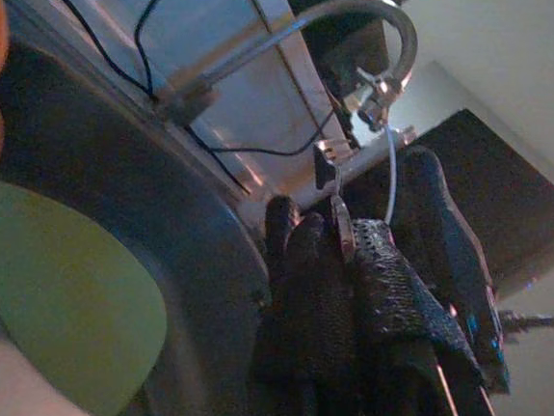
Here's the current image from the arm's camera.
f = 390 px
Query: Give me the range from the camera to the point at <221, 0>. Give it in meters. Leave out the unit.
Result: 0.502
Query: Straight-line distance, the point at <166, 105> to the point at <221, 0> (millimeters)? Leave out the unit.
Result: 154
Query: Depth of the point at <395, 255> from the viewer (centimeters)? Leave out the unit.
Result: 7.6
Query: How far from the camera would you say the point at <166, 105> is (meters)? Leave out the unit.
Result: 0.527
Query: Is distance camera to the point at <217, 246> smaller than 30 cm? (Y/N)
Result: N
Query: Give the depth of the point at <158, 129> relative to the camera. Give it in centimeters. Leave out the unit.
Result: 52.3
